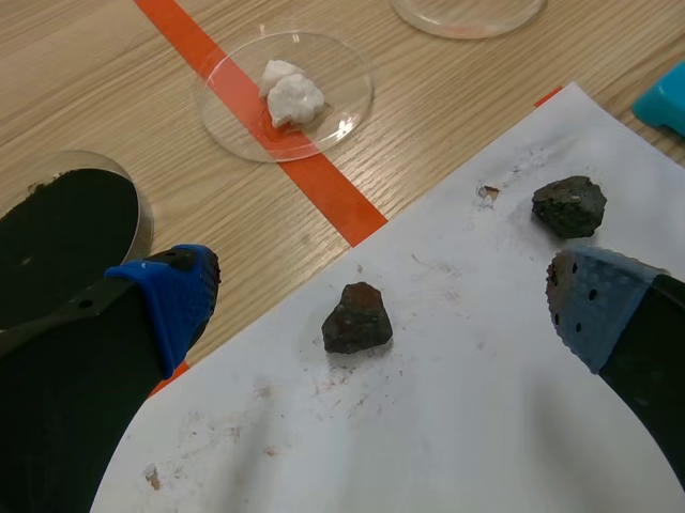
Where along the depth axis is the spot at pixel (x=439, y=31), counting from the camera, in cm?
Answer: 22.8 centimeters
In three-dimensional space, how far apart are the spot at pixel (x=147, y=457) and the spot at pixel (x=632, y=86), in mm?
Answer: 268 millimeters
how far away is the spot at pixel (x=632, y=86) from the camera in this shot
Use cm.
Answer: 20.3 centimeters
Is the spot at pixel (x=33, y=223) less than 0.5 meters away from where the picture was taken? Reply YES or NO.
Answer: YES
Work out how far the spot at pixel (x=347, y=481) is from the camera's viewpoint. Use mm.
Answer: 143 millimeters
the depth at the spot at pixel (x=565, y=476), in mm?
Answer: 138 millimeters
